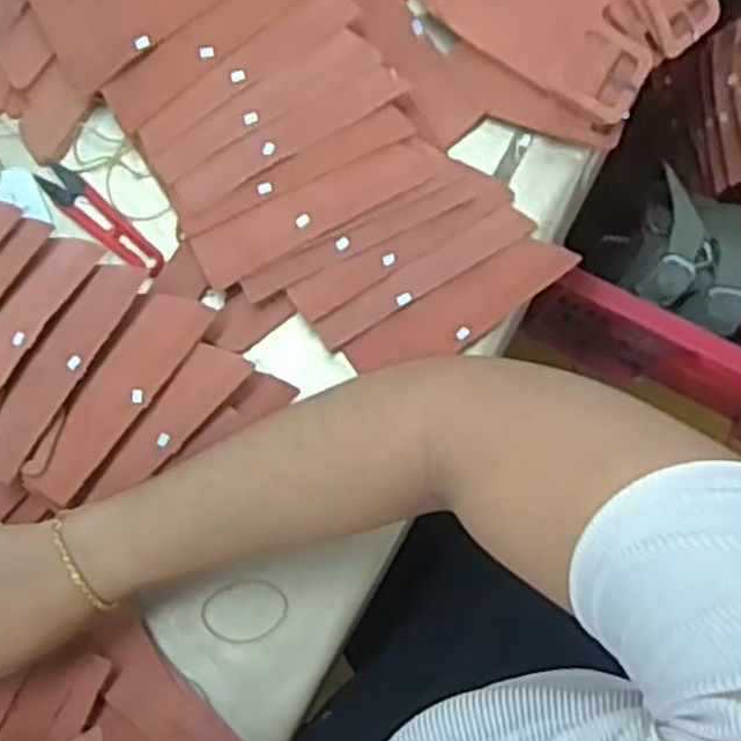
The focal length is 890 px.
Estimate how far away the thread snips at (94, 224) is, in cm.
56.3
